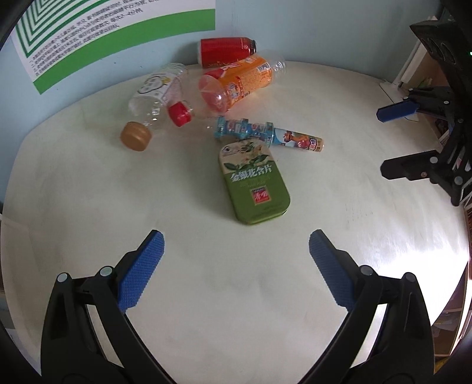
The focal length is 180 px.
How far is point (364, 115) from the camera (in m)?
0.29
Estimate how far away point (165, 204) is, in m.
0.20
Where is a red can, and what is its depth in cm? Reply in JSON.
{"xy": [227, 50], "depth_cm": 27.5}
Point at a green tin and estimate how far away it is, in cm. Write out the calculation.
Position in the image: (253, 181)
Edges: (227, 189), (279, 172)
Span in pixels = √((279 − 227)² + (189 − 172)²) = 55 px
Actual span ≈ 6.2 cm
Depth = focal length × actual span ÷ span in pixels = 180 × 6.2 ÷ 55 = 20.3 cm
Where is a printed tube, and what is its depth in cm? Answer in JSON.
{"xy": [269, 137], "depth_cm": 22.4}
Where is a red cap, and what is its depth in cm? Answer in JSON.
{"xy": [179, 113], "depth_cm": 21.3}
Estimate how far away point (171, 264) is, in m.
0.17
